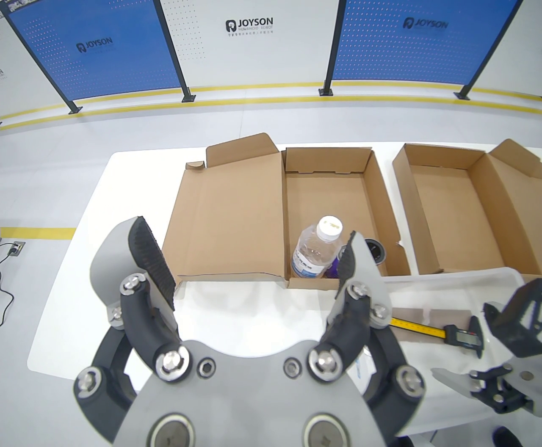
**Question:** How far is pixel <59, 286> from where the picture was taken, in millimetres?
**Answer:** 437 millimetres

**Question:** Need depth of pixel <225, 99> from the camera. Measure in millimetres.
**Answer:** 2140 millimetres

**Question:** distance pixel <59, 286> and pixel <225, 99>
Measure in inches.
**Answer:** 89.3 inches

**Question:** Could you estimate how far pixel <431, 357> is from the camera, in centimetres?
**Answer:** 32.9 centimetres

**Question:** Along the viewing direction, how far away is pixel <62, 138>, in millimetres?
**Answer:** 2049 millimetres

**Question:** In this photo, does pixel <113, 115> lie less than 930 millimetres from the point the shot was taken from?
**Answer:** no

